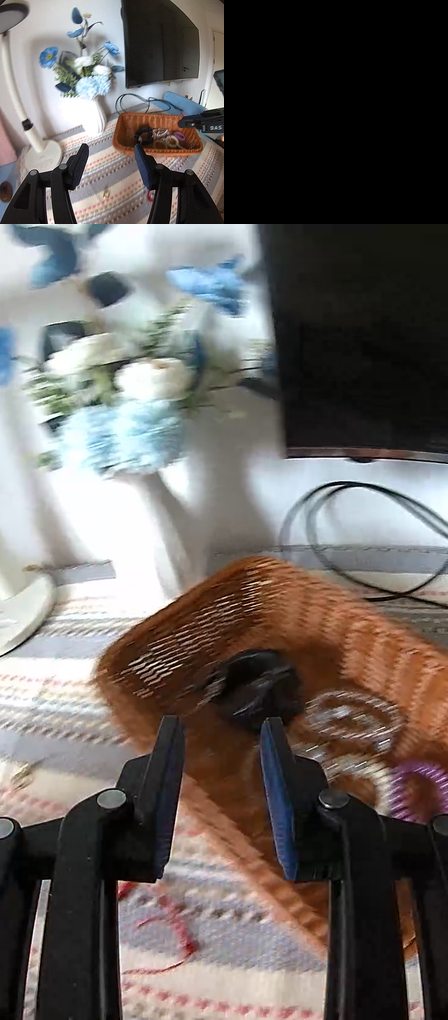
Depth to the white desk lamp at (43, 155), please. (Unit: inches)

11.5

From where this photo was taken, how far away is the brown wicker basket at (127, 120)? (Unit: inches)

16.3

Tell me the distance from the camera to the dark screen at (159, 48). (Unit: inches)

14.9

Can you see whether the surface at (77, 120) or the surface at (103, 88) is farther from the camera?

surface at (77, 120)

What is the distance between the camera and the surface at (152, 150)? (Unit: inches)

9.9

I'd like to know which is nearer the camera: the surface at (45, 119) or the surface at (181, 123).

surface at (181, 123)

